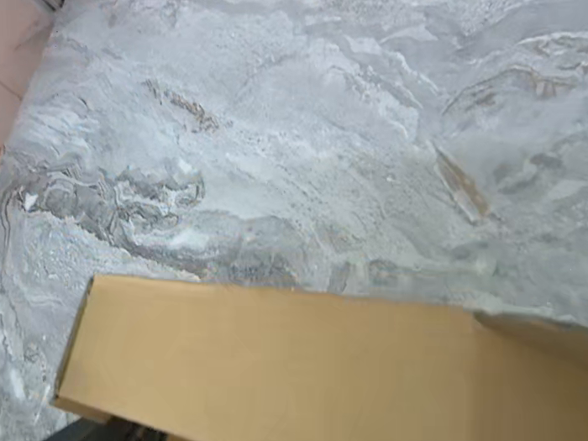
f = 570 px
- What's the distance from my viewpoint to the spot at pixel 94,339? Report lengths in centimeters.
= 21.3
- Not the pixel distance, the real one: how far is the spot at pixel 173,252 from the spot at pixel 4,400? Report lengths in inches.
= 7.6
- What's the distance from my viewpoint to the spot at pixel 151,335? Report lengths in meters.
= 0.201
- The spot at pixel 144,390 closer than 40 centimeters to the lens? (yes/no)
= Yes.
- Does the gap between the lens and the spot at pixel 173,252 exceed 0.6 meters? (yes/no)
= No.
